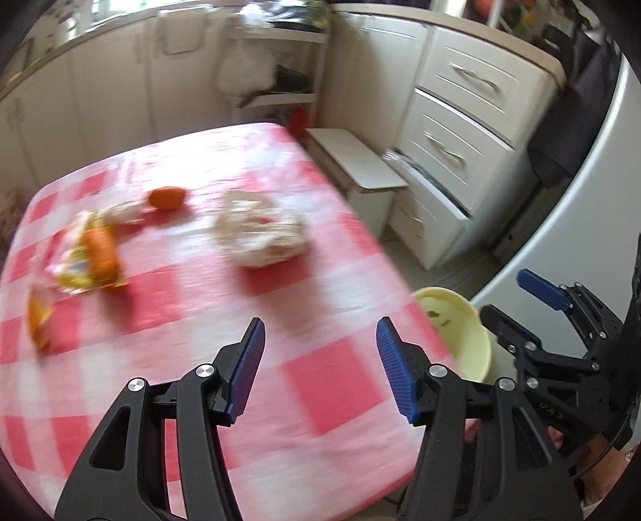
Operator: hey which is further back, the point at (289, 464) or the point at (523, 278)
Robot: Probably the point at (523, 278).
Operator: I'd like the distance from the camera to the point at (307, 99). Answer in cm.
Robot: Roughly 84 cm from the viewpoint.
Operator: Which of the point at (135, 191) or the point at (277, 281) is the shorter distance from the camera?
Robot: The point at (277, 281).
